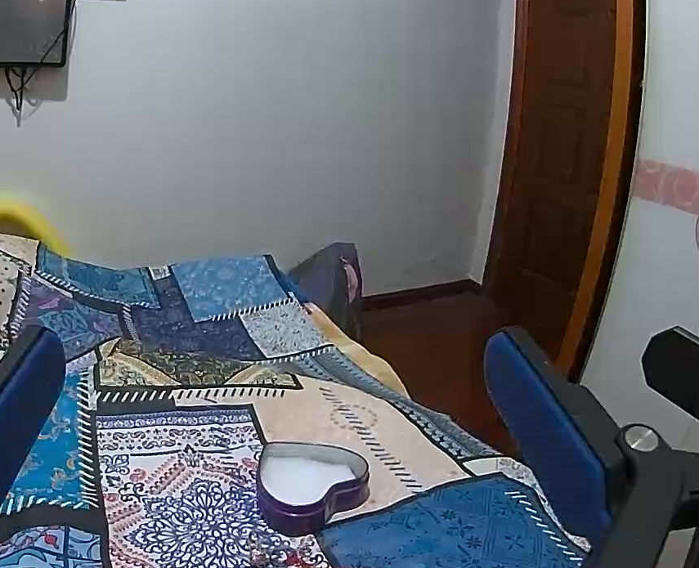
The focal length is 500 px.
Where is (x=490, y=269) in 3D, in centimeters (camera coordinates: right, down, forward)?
(69.2, -5.4, 241.7)

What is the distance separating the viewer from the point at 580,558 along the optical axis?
352 mm

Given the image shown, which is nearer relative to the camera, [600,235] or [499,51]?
[600,235]

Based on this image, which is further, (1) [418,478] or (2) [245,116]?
(2) [245,116]

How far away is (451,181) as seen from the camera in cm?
223.3

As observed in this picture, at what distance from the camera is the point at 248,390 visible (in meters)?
0.563

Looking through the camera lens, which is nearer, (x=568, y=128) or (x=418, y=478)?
(x=418, y=478)

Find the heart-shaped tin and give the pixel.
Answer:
[311,482]

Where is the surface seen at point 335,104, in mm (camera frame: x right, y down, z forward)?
(-43, -657, 1767)

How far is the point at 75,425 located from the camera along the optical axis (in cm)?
43.5

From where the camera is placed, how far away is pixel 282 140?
1705mm

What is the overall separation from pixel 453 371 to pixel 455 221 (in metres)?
0.781

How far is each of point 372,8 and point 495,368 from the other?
1906 mm

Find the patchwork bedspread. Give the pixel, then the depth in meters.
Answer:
(453, 560), 0.353 meters

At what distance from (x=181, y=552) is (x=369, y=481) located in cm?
18.8

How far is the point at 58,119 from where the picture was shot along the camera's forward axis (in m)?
1.272

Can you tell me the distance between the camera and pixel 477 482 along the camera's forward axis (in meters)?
0.457

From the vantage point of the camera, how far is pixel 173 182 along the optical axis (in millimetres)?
1551

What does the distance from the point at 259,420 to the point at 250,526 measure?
0.513 ft
